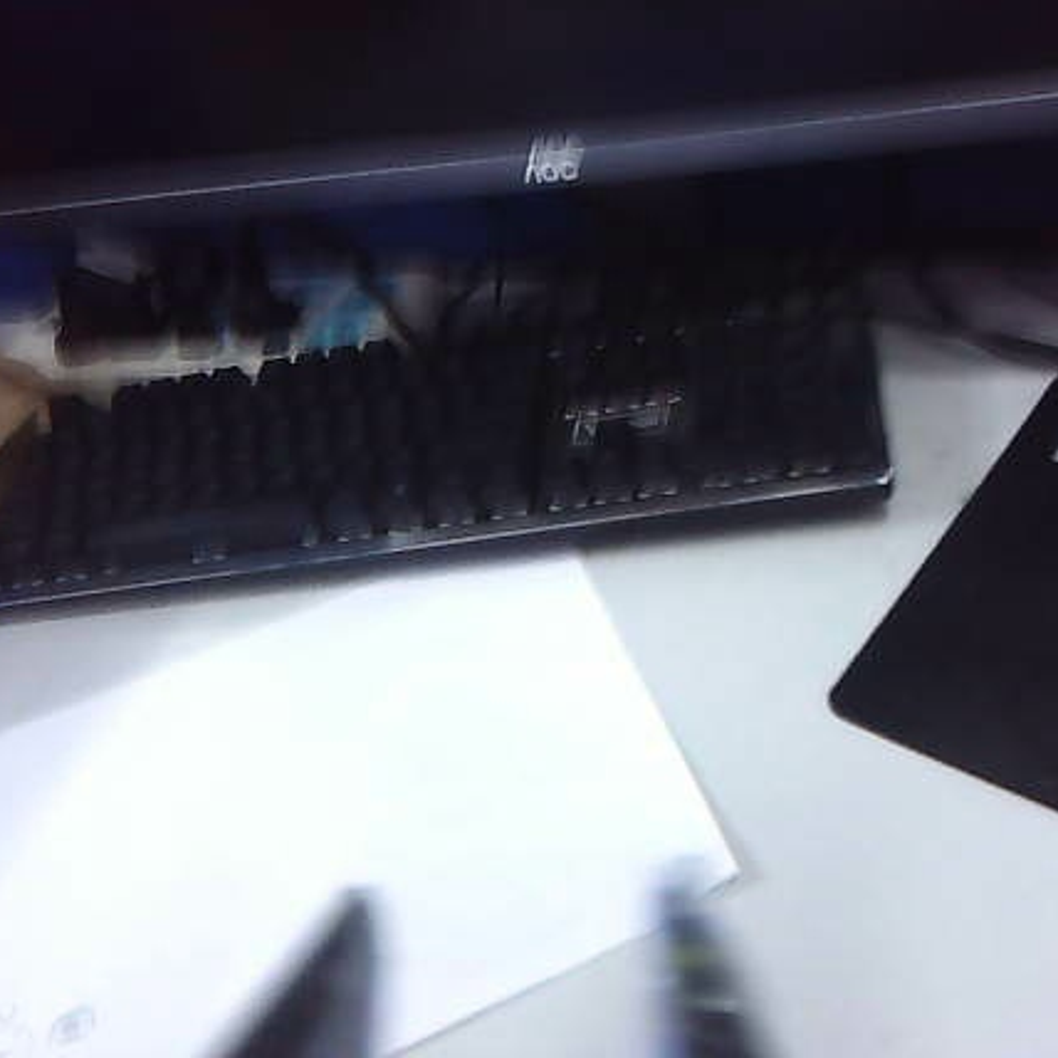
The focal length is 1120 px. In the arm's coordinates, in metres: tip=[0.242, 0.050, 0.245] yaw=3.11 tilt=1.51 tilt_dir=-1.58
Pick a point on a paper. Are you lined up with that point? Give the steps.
Paper: at (285, 824)
Spot straight below the gripper: below the picture
Error right in the picture ~ -0.172 m
Error up in the picture ~ 0.197 m
Picture right, in the arm's axes = (cos(yaw), sin(yaw)) = (cos(3.11), sin(3.11)) = (-1.000, 0.032)
Picture up, in the arm's axes = (-sin(yaw), cos(yaw)) = (-0.032, -1.000)
Move = error right * picture right + error up * picture up = -0.172 * (-1.000, 0.032) + 0.197 * (-0.032, -1.000) = (0.166, -0.203) m
Goal = tip + move = (0.242, 0.050) + (0.166, -0.203) = (0.408, -0.153) m
Length of the move = sqrt(0.166**2 + (-0.203)**2) = 0.262 m
Lined up (within 0.02 m)? 0.262 >= 0.02, so no
